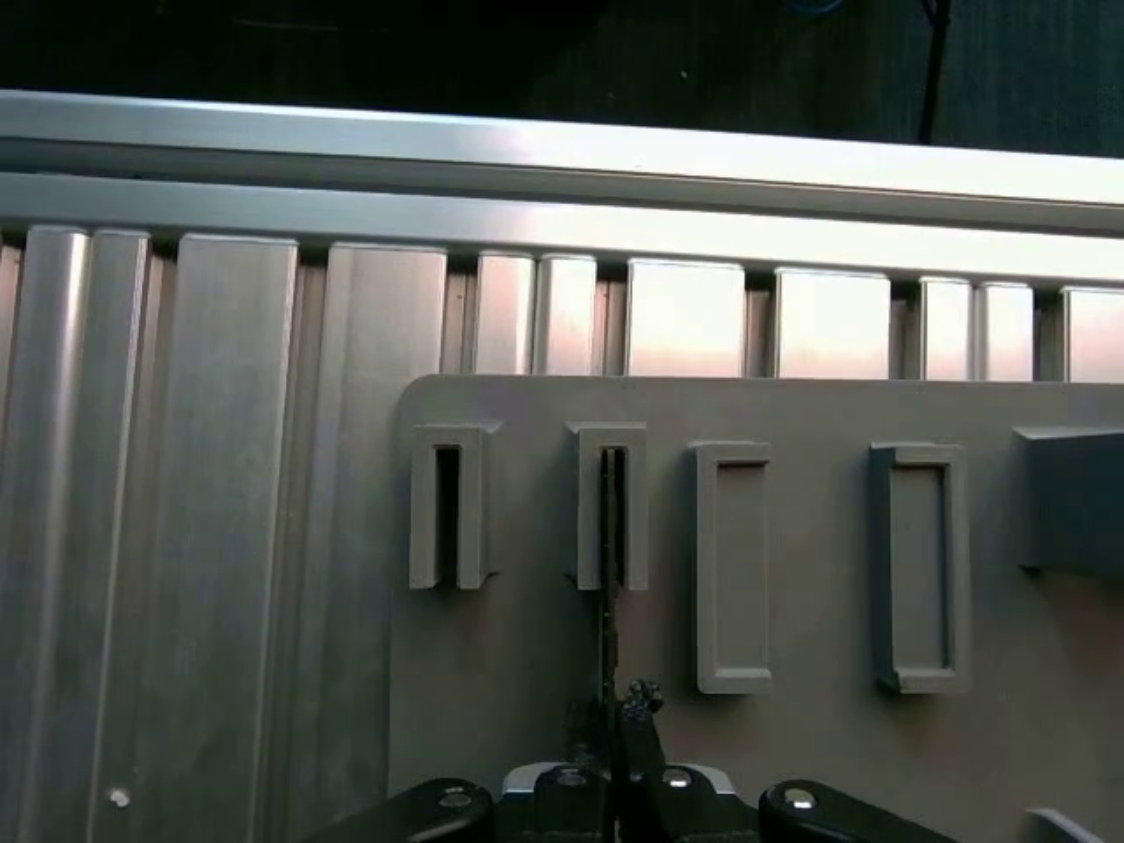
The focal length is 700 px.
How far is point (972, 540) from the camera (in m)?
0.18
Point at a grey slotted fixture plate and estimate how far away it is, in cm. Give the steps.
Location: (1005, 657)
Edge pixels: (756, 793), (762, 382)
Size in the image = √((762 - 756)² + (793 - 382)²) = 411 px
Physical size ≈ 10.3 cm
Depth = focal length · physical size / size in the image = 700 · 10.3 / 411 = 17.5 cm
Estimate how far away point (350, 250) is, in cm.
18.3
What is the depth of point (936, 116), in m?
1.06
